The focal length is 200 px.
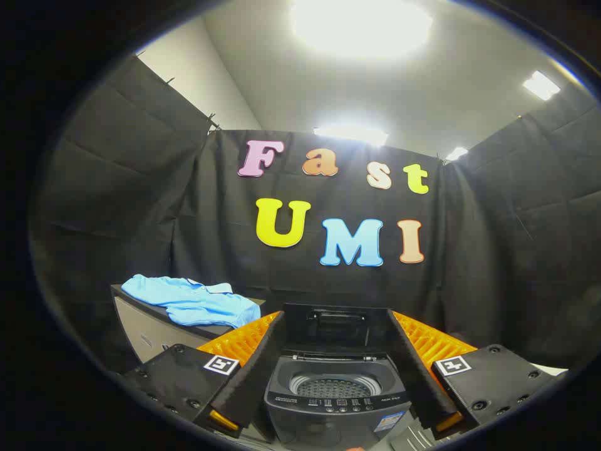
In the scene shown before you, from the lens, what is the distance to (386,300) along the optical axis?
979 mm

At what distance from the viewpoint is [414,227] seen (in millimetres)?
1085

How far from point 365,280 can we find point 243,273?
2.190ft

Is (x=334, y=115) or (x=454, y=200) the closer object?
(x=454, y=200)

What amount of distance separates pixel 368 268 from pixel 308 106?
243.0 centimetres

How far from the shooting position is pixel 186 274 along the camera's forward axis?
3.280 feet

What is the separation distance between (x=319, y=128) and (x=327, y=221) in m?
2.112

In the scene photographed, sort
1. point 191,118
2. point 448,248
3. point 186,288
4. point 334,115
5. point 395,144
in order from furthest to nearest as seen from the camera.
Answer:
point 395,144 > point 334,115 > point 191,118 > point 448,248 > point 186,288

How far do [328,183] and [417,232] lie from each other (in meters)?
0.643

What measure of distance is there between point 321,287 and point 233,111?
2.298 m

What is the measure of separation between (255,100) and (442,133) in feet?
8.615

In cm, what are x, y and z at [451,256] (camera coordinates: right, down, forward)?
(84.1, 19.9, 92.0)

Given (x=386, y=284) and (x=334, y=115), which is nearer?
(x=386, y=284)

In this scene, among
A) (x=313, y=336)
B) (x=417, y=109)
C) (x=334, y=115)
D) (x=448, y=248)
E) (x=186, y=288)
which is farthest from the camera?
(x=334, y=115)

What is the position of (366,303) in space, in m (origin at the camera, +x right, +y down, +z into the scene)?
(0.340, 0.483, 0.987)

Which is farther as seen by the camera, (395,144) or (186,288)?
(395,144)

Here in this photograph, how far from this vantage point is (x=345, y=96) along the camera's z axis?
1.981 meters

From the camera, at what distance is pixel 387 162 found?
124.9cm

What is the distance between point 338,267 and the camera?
1061mm

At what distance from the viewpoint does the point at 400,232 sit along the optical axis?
3.557 feet

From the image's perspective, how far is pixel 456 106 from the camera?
1.496 m

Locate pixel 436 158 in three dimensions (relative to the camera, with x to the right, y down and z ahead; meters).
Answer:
(0.998, -0.614, 1.228)

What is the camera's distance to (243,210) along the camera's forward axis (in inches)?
46.70
